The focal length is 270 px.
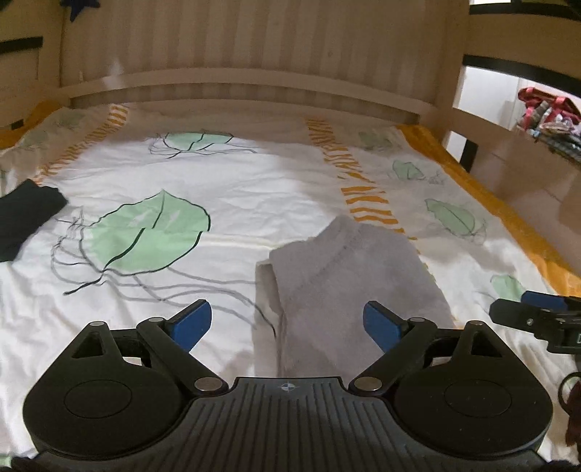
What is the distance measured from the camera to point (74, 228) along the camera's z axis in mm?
381

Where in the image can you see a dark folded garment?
(25,218)

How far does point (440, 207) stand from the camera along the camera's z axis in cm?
57.8

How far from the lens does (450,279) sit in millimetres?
382

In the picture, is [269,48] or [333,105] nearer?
[269,48]

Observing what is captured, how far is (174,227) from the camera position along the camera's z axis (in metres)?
0.431

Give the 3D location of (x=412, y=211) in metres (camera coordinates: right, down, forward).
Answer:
(0.277, -0.071, 0.551)

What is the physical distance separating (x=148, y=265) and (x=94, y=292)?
0.089 metres

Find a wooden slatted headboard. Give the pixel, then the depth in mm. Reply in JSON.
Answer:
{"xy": [254, 80], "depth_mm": 946}

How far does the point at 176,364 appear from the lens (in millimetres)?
68

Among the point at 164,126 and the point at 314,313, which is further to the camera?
the point at 164,126

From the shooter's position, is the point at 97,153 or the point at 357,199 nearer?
the point at 357,199

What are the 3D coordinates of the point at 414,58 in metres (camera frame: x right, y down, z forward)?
(0.584, -0.846, 0.916)

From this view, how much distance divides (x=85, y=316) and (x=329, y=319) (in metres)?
0.292

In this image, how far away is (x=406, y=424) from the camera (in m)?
0.044

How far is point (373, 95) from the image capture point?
0.999 m

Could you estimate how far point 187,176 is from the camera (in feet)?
1.850

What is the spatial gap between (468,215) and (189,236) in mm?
621

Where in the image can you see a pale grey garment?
[349,283]

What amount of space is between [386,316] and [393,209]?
1.581ft
